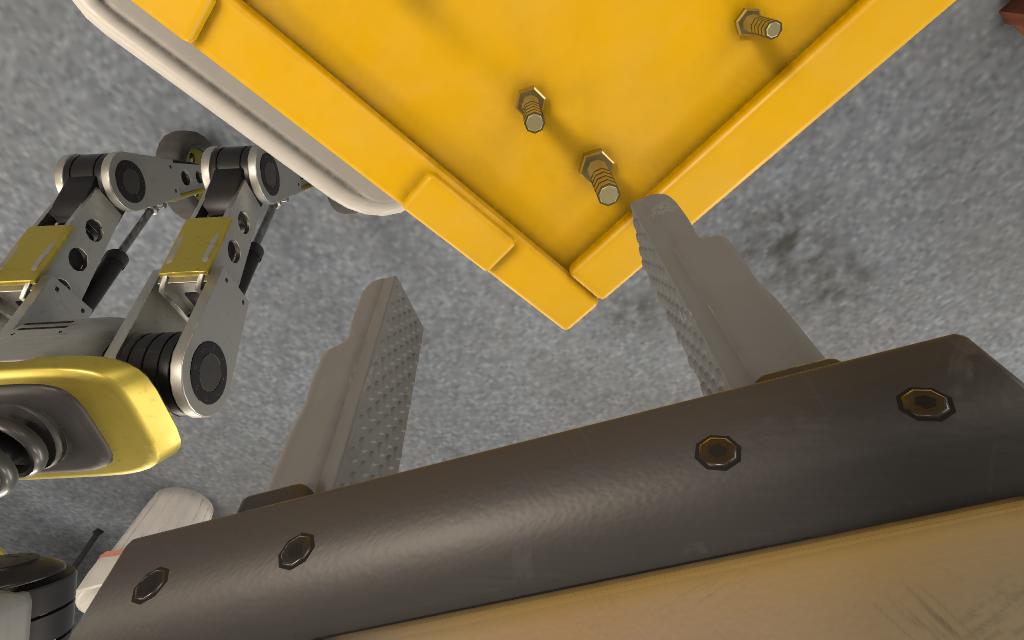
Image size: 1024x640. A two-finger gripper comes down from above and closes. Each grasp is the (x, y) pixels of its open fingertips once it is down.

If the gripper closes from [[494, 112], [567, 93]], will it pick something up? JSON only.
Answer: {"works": true}

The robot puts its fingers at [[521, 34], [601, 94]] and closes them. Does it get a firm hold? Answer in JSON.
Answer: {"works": false, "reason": "misses"}

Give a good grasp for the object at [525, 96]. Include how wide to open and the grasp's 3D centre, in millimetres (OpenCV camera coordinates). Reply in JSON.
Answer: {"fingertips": [[525, 75], [536, 135]], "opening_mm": 32, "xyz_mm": [10, -117, 296]}

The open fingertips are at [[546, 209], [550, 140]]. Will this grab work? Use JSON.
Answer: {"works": false, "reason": "misses"}

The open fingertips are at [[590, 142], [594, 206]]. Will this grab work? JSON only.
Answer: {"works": true}

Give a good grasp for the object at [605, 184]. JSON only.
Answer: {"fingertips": [[597, 207], [602, 138]]}

